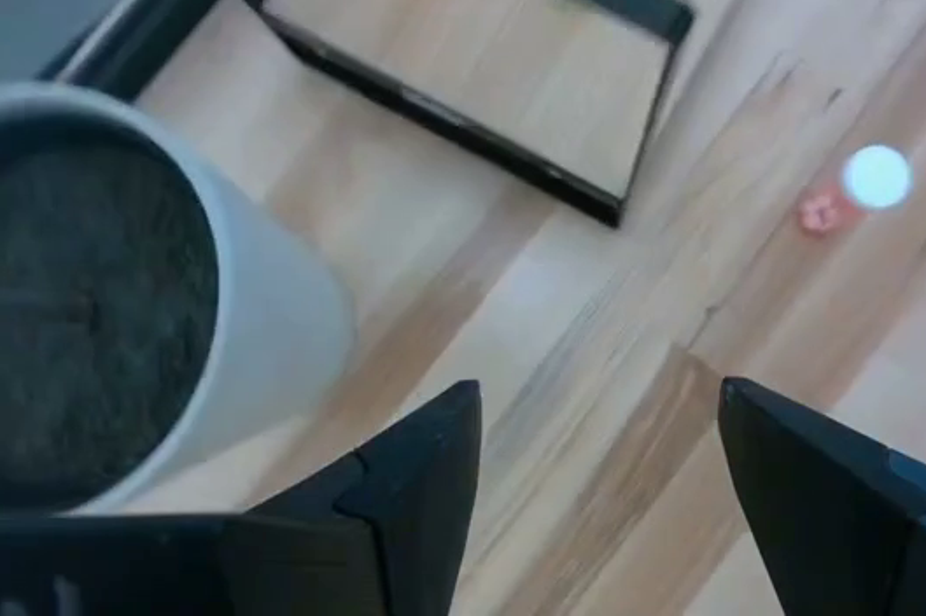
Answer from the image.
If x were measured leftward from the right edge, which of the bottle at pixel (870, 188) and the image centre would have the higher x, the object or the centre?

the centre

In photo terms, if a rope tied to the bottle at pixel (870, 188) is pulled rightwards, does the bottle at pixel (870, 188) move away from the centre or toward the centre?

away from the centre

